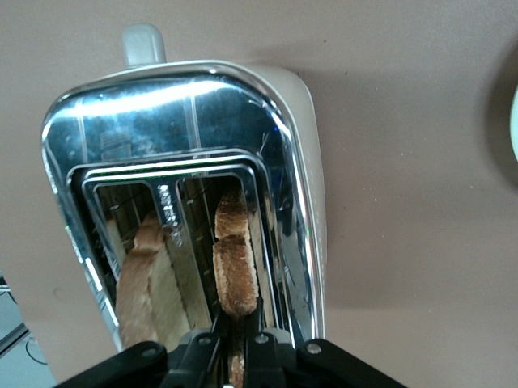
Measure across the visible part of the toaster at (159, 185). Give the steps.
Real size ≈ 22.5 cm
Edges: (52, 188), (323, 182)
Size in pixels = √((323 − 52)² + (188 − 182)²) = 271 px
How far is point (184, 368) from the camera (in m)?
0.096
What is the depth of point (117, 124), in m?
0.158
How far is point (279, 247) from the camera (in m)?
0.170
